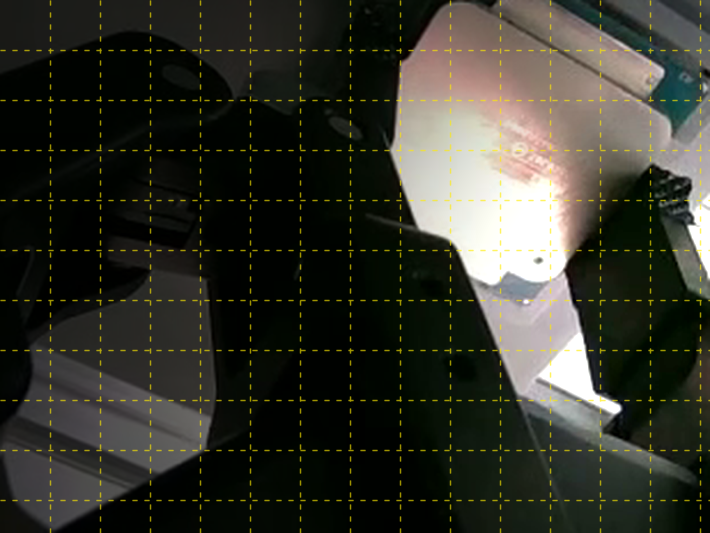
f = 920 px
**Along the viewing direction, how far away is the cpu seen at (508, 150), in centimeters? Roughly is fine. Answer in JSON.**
{"answer_cm": 14}

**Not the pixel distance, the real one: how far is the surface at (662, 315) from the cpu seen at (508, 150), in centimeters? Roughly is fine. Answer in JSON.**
{"answer_cm": 4}

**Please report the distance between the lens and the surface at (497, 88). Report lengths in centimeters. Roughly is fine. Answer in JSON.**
{"answer_cm": 14}

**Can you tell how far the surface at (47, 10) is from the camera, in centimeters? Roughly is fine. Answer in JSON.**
{"answer_cm": 16}

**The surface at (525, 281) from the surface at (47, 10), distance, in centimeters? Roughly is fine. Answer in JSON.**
{"answer_cm": 9}

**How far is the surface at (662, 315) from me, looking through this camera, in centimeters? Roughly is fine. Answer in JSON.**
{"answer_cm": 12}

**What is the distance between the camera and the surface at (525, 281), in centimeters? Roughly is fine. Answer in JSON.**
{"answer_cm": 16}

